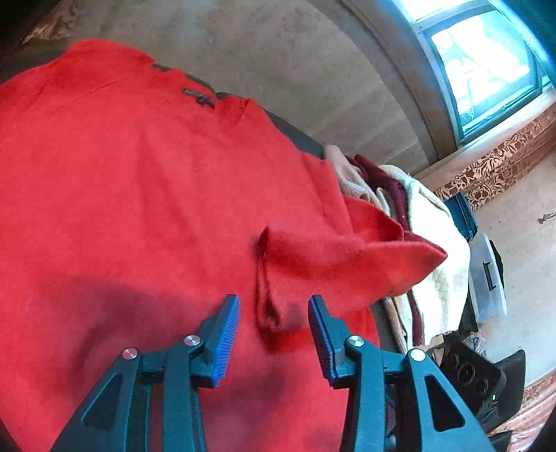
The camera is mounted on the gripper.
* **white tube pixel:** Not in the image.
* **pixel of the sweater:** (121, 208)
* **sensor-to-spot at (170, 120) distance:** 15.0cm.
